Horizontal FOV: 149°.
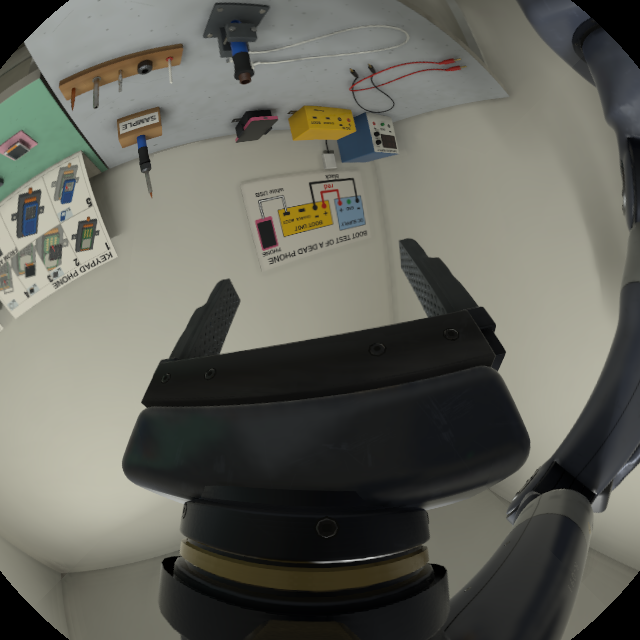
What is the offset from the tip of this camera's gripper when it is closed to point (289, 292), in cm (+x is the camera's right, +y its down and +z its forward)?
(-10.4, -6.7, 71.2)

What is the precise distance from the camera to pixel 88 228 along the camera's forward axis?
0.370 m

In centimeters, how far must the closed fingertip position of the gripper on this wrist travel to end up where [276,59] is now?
43.9

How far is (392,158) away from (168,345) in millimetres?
1074

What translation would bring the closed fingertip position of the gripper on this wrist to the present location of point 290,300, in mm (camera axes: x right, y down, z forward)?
(-102, -39, 723)

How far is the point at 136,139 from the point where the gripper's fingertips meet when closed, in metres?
0.503

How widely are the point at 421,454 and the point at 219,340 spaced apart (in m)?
0.120

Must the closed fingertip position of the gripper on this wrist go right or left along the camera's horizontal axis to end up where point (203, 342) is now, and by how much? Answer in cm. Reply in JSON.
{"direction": "left", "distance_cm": 5.5}

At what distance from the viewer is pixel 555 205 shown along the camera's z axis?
40.4cm

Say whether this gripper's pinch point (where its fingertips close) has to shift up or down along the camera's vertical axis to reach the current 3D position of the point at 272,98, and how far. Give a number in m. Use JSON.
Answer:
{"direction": "up", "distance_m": 0.493}

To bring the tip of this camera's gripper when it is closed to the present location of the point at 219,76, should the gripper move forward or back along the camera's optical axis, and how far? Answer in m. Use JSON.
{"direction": "forward", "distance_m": 0.102}

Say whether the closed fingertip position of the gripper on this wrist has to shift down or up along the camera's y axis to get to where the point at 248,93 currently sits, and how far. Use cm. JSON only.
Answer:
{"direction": "up", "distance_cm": 45.8}

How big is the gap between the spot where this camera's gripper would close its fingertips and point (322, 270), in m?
0.777

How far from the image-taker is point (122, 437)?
0.625 meters

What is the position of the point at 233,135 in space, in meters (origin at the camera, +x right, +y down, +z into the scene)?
(-0.272, -0.580, 0.584)

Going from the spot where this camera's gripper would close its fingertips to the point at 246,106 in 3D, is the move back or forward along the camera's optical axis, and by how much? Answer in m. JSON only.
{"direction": "forward", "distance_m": 0.260}

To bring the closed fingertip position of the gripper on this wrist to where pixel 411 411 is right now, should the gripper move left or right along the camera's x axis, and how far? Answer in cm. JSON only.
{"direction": "right", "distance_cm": 2.3}

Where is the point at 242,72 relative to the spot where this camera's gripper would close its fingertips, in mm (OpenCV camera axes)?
(-83, -247, 11)

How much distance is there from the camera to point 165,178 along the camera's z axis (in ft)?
1.724

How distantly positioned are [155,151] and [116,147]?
156mm
